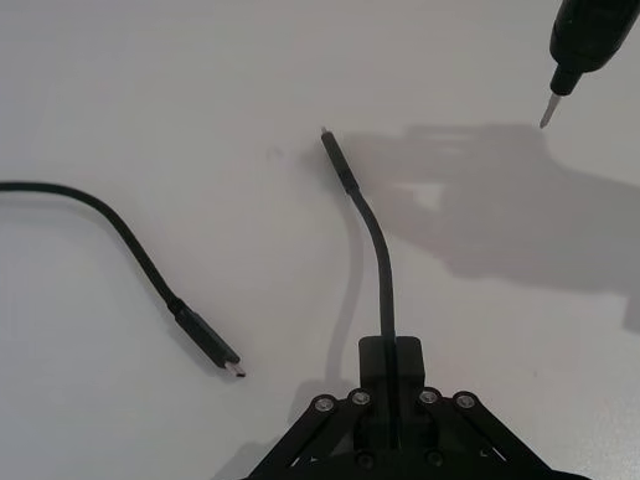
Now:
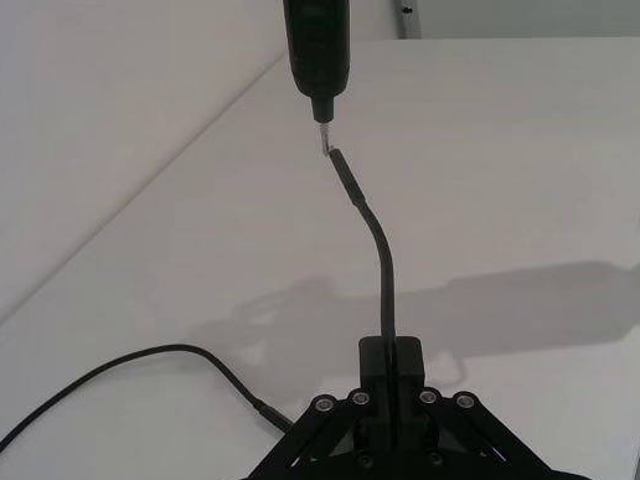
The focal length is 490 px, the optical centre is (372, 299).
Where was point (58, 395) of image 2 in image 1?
out of view
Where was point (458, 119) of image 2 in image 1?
out of view
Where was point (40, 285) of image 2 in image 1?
out of view
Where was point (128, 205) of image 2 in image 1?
out of view
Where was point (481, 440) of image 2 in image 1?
on the gripper
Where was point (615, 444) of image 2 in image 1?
out of view
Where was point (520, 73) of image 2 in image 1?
out of view
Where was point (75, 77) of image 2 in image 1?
out of view
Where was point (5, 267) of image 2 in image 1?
out of view
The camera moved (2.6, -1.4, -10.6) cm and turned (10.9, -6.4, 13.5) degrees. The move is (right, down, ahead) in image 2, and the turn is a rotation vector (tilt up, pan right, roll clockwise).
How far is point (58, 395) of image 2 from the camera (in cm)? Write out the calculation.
Match in image 1: out of view, so can't triangulate
Depth by eye ≈ 34.9 cm
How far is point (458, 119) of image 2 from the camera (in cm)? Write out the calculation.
Match in image 1: out of view, so can't triangulate
Depth by eye ≈ 49.7 cm
